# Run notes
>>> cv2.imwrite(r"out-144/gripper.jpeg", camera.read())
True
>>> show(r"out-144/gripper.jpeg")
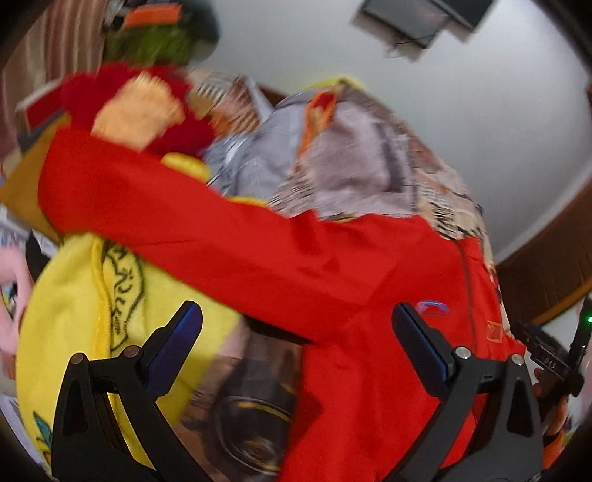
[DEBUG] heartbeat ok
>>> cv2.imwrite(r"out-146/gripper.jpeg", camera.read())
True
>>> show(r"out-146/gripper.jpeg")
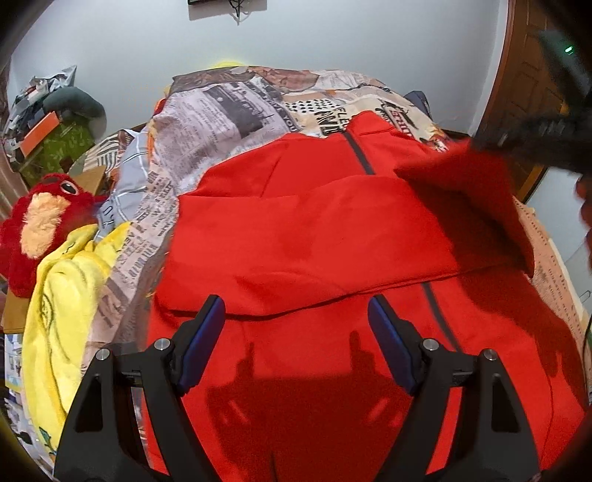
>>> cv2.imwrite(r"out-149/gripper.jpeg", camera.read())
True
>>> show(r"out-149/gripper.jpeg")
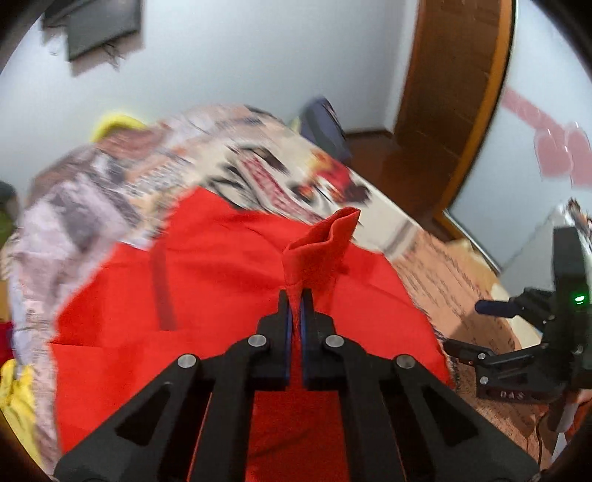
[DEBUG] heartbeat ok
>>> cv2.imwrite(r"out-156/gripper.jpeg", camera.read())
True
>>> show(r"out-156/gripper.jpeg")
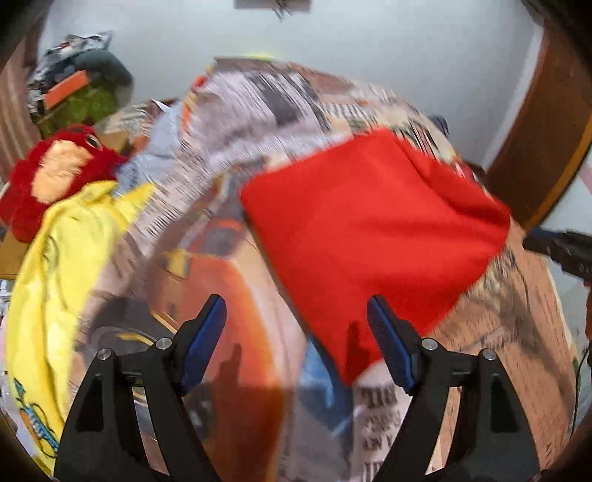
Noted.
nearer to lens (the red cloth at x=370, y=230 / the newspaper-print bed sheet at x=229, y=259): the red cloth
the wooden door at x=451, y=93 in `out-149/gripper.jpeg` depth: 111.5 cm
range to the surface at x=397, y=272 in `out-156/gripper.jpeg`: 16.2 cm
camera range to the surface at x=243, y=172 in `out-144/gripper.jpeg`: 32.9 cm
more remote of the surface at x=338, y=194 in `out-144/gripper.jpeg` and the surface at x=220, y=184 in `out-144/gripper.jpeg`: the surface at x=338, y=194 in `out-144/gripper.jpeg`
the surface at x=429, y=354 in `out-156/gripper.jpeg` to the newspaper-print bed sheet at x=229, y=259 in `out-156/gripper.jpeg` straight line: 22.5 cm
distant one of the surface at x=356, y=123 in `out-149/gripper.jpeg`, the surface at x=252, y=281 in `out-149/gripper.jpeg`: the surface at x=356, y=123 in `out-149/gripper.jpeg`
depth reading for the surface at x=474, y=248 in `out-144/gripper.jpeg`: 38.1 cm
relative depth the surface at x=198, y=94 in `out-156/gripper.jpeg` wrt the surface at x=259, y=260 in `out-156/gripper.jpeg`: 9.1 cm
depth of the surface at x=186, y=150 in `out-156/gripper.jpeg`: 36.6 cm
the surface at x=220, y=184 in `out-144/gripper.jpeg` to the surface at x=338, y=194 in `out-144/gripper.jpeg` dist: 21.5 cm
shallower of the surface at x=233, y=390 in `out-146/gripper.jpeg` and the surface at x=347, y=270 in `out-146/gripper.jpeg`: the surface at x=233, y=390 in `out-146/gripper.jpeg`
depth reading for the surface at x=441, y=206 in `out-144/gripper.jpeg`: 52.3 cm
